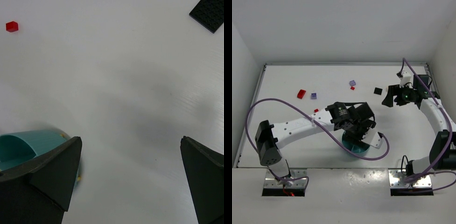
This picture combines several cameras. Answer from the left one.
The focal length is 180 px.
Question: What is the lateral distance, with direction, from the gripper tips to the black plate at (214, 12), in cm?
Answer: From here, 12.0 centimeters to the right.

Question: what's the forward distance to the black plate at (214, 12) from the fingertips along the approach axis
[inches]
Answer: I'd say 7.7 inches.

